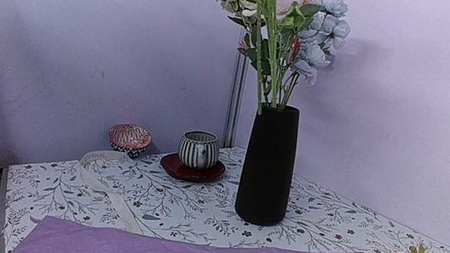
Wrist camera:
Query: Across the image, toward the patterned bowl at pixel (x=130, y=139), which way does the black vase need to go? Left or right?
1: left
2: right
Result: 1: left
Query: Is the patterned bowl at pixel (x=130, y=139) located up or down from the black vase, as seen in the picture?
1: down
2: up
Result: 2: up
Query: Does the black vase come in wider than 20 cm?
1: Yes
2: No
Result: 2: No
